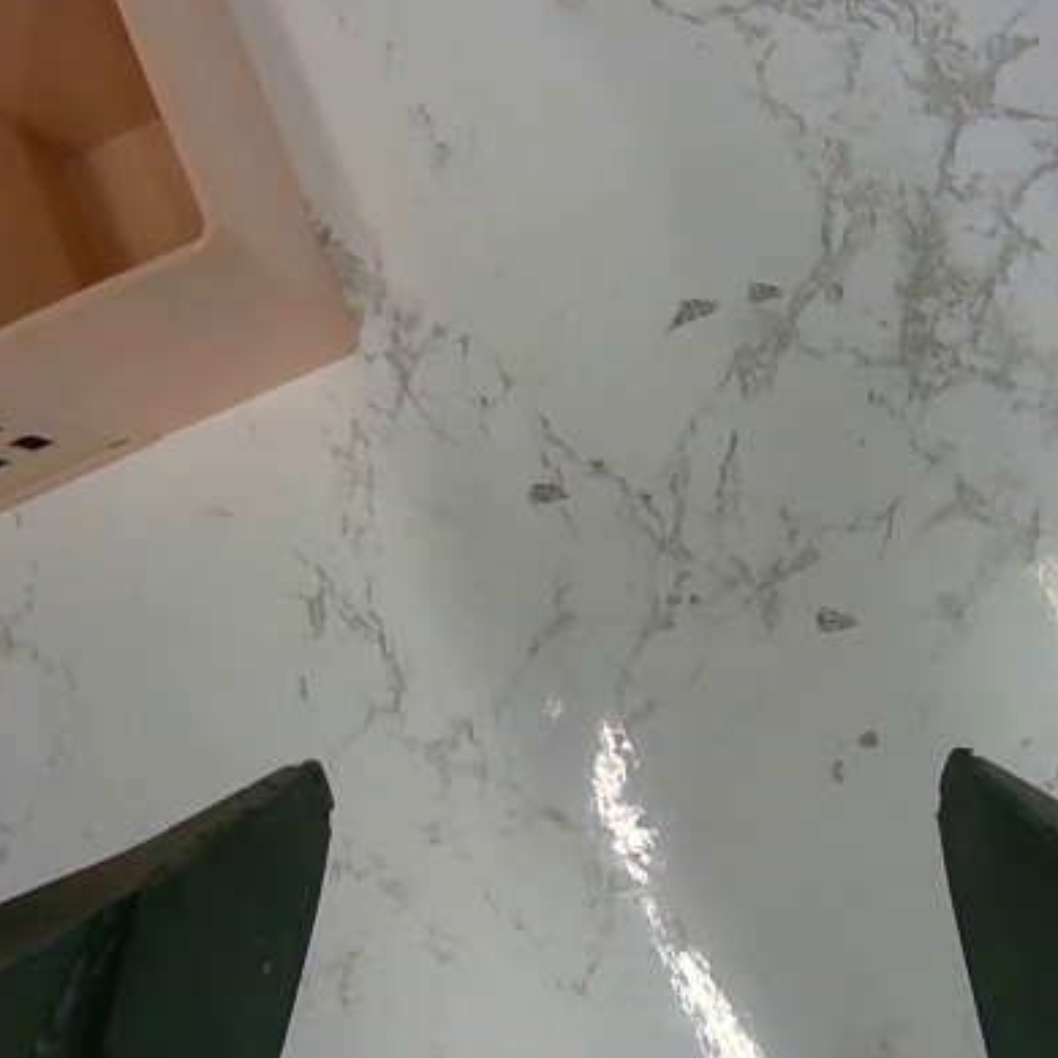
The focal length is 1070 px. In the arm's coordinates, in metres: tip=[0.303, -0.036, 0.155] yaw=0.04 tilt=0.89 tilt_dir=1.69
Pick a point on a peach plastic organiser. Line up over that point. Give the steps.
Peach plastic organiser: pixel (72, 156)
Where the gripper would land: (688, 720)
Gap right in the picture ~ -0.170 m
Gap up in the picture ~ 0.158 m
Picture right, in the arm's axes = (cos(yaw), sin(yaw)) = (cos(0.04), sin(0.04)) = (0.999, 0.040)
Picture up, in the arm's axes = (-sin(yaw), cos(yaw)) = (-0.040, 0.999)
Move = gap right * picture right + gap up * picture up = -0.170 * (0.999, 0.040) + 0.158 * (-0.040, 0.999) = (-0.176, 0.151) m
New position = tip + move = (0.303, -0.036) + (-0.176, 0.151) = (0.127, 0.115) m
Distance to move = sqrt((-0.176)**2 + 0.151**2) = 0.232 m
Already lined up (within 0.02 m)? 0.232 >= 0.02, so no
